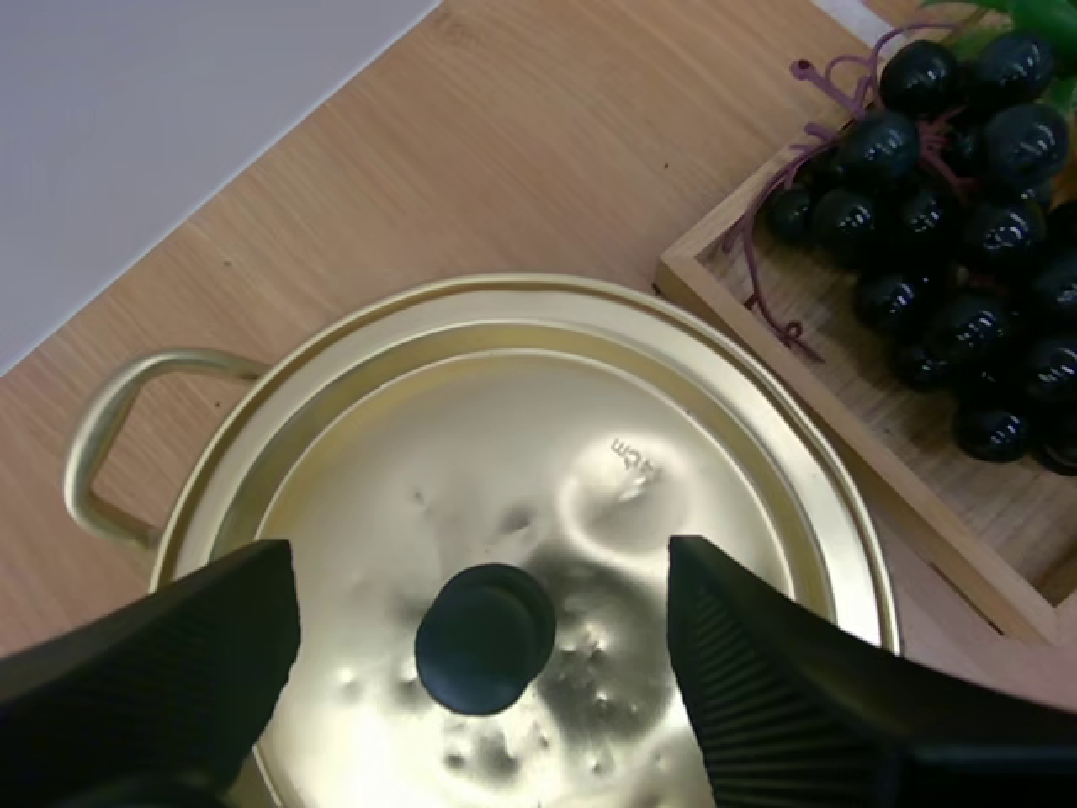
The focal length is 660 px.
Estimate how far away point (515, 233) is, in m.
0.246
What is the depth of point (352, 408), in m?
0.165
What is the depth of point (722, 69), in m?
0.250
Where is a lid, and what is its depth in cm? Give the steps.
Pixel: (541, 425)
Edge pixels: (169, 542), (875, 542)
Apparent span = 875 - 169 = 706 px
Actual span ≈ 16.6 cm
Depth = focal length × actual span / apparent span = 660 × 16.6 / 706 = 15.5 cm
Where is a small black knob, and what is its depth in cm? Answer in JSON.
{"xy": [483, 640], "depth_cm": 12.3}
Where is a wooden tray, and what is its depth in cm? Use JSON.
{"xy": [993, 526], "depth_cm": 20.3}
